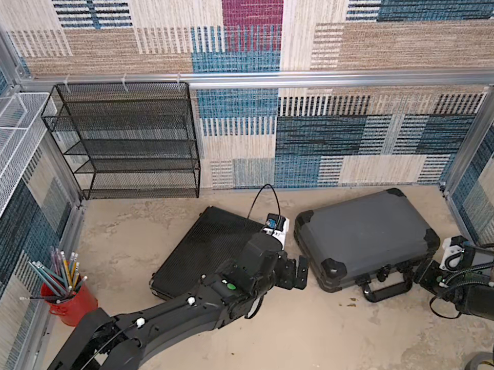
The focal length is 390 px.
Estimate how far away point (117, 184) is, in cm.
123.9
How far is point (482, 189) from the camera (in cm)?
109.8
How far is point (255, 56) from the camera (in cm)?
92.9
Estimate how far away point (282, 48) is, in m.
0.916
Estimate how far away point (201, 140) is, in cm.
113.2
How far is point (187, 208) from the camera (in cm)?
118.9
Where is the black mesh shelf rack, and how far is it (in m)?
(116, 140), 1.113 m
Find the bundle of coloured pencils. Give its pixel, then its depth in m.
(68, 280), 0.902 m
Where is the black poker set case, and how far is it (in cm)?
(194, 254), 102.5 cm
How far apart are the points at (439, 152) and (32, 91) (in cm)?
112.8
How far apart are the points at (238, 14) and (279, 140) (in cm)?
37.5
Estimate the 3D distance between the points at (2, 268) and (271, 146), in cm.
75.8
